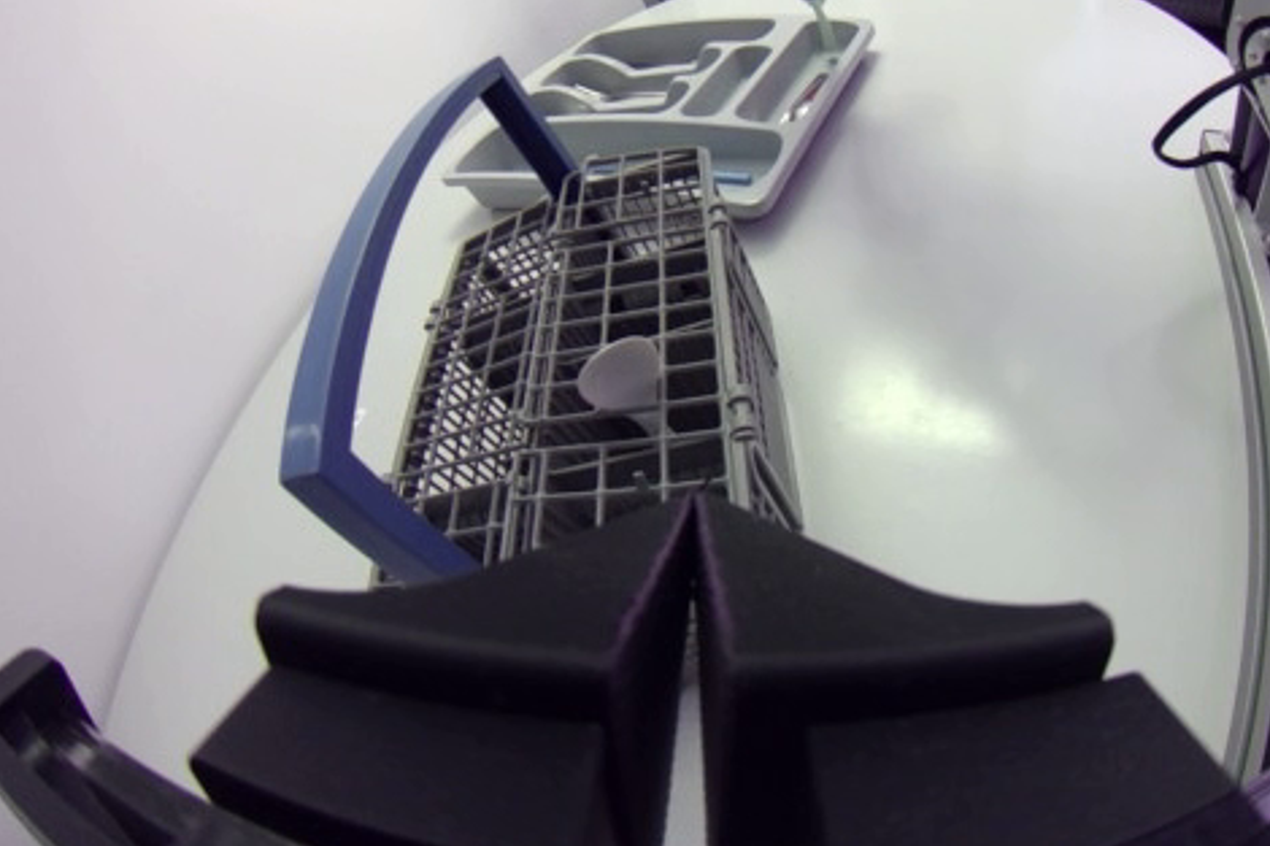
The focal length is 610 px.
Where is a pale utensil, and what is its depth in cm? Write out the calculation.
Position in the image: (625, 377)
Edges: (579, 385), (657, 385)
Size in pixels = 657 - 579 = 78 px
True size ≈ 2.7 cm
Distance from the camera = focal length × true size / size in pixels = 610 × 2.7 / 78 = 21.1 cm
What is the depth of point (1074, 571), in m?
0.22
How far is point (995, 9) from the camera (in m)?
0.52
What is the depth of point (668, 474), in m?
0.19
